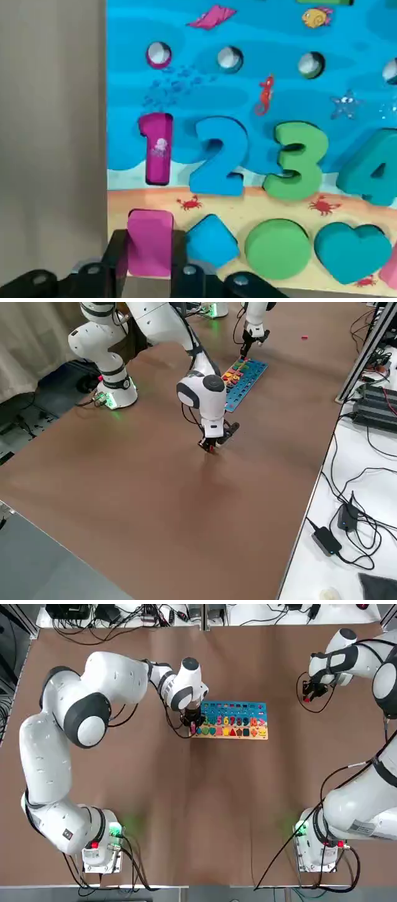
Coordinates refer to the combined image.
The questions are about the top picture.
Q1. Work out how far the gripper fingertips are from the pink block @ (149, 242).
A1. The distance from the fingertips to the pink block @ (149, 242) is 0.014 m.

